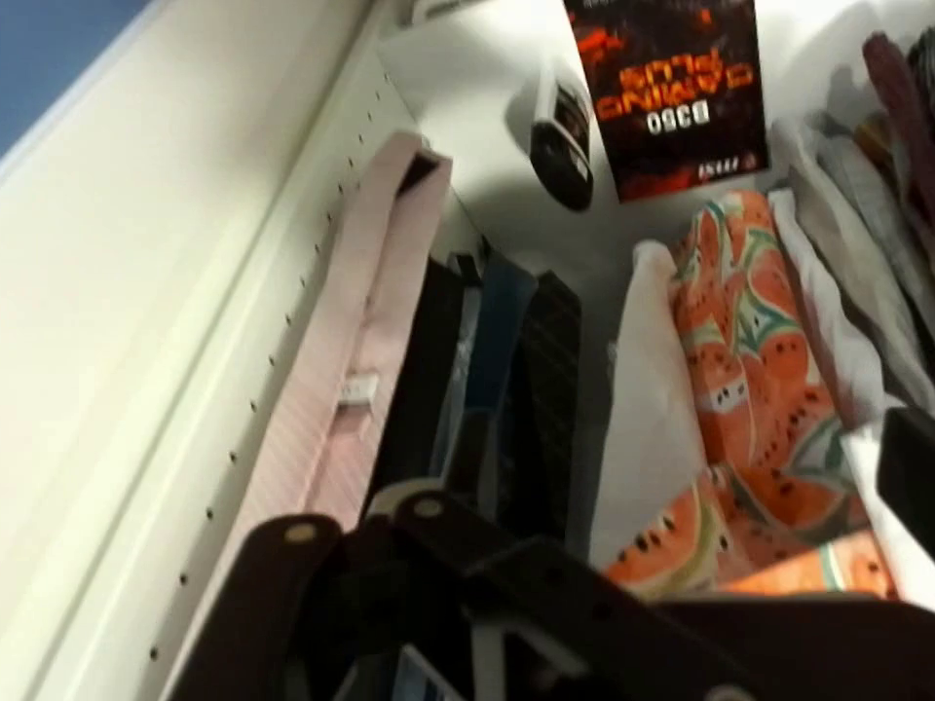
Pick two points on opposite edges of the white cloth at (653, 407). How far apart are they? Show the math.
Physical span ≈ 5.1 cm
Opposite edges: (612, 402), (695, 413)
Span in pixels = √((695 - 612)² + (413 - 402)²) = 84 px
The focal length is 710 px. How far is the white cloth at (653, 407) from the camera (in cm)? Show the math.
Distance from the camera = focal length · physical span / span in pixels = 710 · 5.1 / 84 = 43.1 cm
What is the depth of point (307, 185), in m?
0.459
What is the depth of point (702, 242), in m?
0.550
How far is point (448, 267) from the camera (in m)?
0.444
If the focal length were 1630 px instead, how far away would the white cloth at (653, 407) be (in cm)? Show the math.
Distance from the camera = focal length · physical span / span in pixels = 1630 · 5.1 / 84 = 99.0 cm
